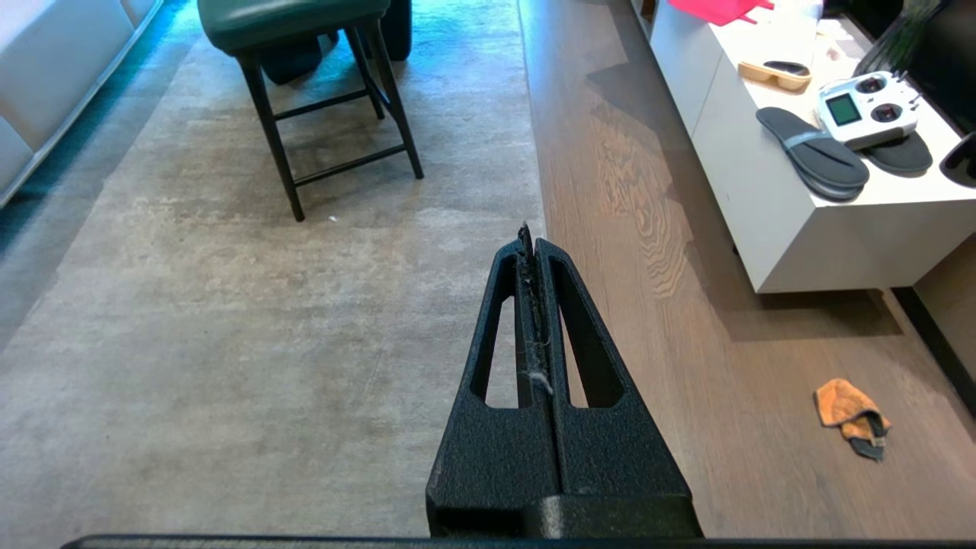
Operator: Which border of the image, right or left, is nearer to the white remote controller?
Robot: right
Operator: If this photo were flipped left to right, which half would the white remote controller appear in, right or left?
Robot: left
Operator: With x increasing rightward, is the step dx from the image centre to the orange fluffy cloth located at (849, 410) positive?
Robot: yes
